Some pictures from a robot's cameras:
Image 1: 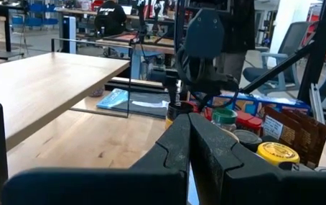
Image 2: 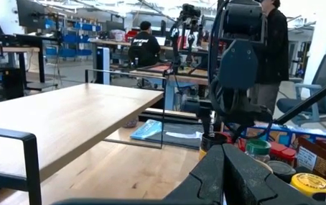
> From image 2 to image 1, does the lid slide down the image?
no
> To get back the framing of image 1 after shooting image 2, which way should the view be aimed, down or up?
down
